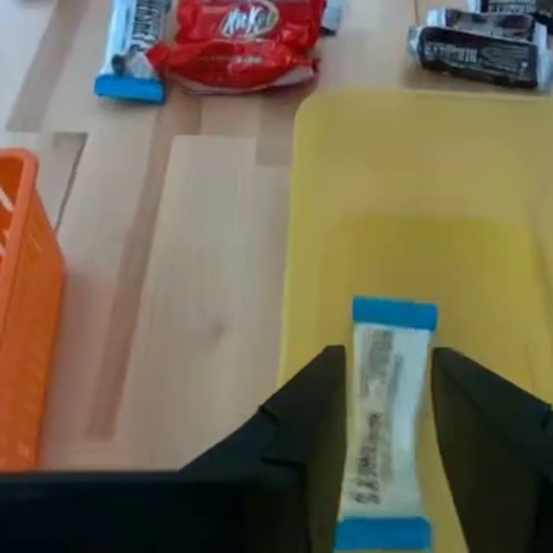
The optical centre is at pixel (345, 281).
[request] Could you work out the 3D offset from the gripper's fingertips to the blue-and-white candy bar? Three numbers please, in mm, along the camera axes: x right, y down, z forward.
[reply] [3, 29, 60]
